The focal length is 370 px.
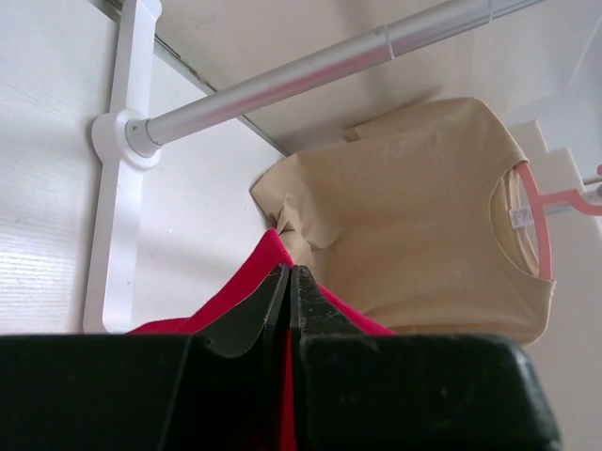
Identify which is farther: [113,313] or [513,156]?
[513,156]

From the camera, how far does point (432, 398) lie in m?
0.03

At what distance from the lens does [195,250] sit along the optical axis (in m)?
0.41

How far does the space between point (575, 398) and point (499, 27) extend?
64.7 centimetres

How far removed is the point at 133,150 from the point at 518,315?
572mm

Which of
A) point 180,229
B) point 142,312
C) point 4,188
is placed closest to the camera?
point 4,188

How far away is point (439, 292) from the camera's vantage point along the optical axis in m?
0.61

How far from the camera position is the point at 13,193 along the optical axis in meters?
0.25

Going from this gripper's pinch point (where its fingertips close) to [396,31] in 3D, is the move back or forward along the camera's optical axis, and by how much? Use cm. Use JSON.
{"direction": "forward", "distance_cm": 9.6}

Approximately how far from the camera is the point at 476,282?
59.0cm

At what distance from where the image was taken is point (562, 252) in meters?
0.70

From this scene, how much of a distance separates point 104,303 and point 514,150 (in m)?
0.61

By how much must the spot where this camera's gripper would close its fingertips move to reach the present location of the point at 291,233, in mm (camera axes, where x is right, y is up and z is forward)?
(-14, 12, 429)

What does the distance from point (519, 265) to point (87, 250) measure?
586 millimetres

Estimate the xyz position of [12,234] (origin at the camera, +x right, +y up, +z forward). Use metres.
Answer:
(-0.197, -0.002, 0.247)

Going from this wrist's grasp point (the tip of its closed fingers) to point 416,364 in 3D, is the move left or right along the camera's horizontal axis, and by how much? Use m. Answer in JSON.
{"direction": "right", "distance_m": 0.016}

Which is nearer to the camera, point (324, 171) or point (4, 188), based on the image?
point (4, 188)

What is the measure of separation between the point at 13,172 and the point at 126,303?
4.83 inches

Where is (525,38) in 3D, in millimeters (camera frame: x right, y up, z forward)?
(352, 305, 578)

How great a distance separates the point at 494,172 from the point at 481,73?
0.19 m

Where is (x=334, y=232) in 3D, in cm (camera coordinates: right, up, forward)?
(6.0, -0.3, 71.9)

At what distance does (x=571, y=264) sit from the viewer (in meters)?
0.69

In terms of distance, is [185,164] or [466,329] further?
[466,329]

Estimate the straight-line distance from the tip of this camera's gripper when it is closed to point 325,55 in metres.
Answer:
0.18

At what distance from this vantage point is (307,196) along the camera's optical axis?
2.305ft

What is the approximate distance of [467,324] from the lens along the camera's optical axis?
0.59 m

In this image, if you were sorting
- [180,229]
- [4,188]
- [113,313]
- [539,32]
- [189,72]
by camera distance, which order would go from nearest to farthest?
[4,188] → [113,313] → [180,229] → [189,72] → [539,32]
